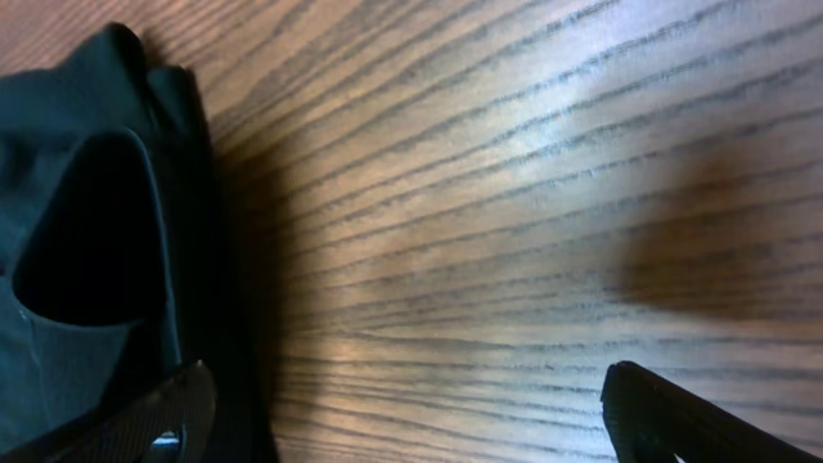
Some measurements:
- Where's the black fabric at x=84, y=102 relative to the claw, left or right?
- Left.
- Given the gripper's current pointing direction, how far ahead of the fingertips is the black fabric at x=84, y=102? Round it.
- 11 cm.
